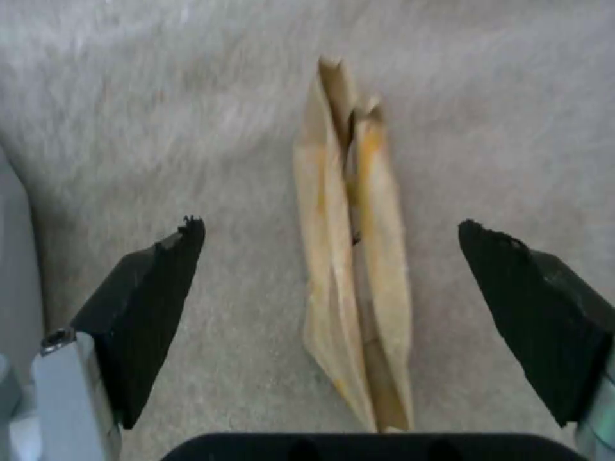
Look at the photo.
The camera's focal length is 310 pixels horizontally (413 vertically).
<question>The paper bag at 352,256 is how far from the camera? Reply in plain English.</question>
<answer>The paper bag at 352,256 appears at a camera distance of 222 mm.</answer>
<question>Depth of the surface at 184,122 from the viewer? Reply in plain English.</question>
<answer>The camera sees the surface at 184,122 at a depth of 289 mm.</answer>
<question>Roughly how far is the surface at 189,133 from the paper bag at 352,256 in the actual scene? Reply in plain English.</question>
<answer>The surface at 189,133 and the paper bag at 352,256 are 176 mm apart.</answer>
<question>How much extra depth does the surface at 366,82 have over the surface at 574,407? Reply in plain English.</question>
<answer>In this image, the surface at 366,82 is behind the surface at 574,407 by roughly 199 mm.</answer>
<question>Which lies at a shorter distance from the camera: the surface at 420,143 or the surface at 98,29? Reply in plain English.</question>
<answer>Of the surface at 420,143 and the surface at 98,29, the shallower in depth is the surface at 420,143.</answer>
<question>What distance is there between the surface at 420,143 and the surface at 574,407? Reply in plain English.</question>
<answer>The distance of the surface at 420,143 from the surface at 574,407 is about 210 mm.</answer>
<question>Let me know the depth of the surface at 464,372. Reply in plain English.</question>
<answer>The depth at the surface at 464,372 is 239 mm.</answer>
